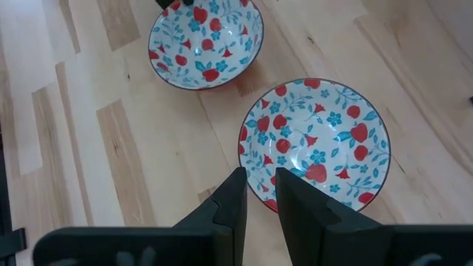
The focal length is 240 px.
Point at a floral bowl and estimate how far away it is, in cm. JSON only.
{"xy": [312, 131], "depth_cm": 24.0}
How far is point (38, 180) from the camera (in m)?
0.299
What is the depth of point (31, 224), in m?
0.285
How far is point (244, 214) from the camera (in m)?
0.083
